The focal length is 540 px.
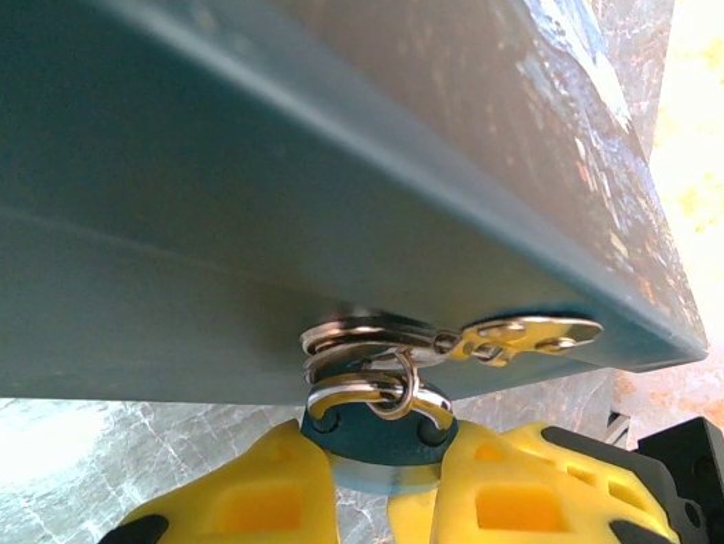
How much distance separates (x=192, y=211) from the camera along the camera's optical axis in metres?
0.04

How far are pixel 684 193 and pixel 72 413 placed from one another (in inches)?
22.51

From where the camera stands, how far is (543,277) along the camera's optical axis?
59 mm

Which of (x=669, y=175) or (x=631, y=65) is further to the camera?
(x=669, y=175)

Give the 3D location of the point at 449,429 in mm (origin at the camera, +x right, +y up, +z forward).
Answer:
(14, -25, 88)

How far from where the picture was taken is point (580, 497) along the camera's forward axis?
68mm

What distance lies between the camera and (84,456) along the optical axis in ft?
0.49

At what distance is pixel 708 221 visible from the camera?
52.2 centimetres

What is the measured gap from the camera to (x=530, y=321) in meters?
0.07

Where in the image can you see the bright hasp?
(525, 336)

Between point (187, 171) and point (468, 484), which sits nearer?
point (187, 171)

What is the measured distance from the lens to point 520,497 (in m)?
0.07

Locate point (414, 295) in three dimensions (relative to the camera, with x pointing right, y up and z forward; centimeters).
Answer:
(0.6, -0.3, 6.2)

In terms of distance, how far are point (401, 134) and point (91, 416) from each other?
14.3 centimetres

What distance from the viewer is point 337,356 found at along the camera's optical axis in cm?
7.5

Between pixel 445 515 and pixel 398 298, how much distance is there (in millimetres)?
27

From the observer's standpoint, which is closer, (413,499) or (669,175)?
(413,499)

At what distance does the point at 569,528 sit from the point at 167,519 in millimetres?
47
